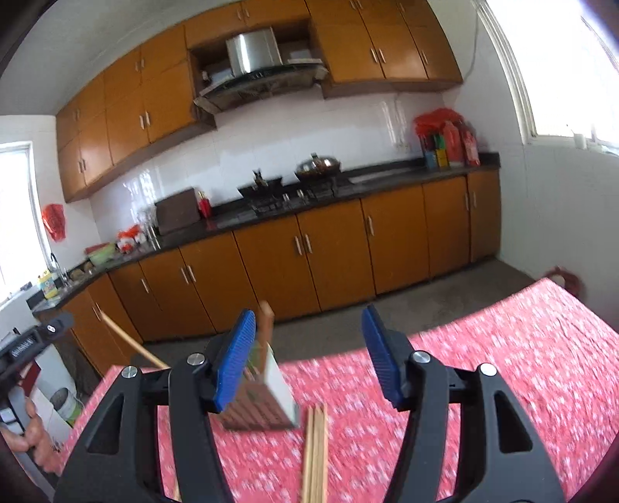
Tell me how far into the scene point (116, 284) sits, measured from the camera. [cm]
138.1 cm, roughly.
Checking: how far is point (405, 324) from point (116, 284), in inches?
It comes to 80.8 in.
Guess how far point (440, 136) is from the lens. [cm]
Roughly 151.6 cm from the viewpoint.
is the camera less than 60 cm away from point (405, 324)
no
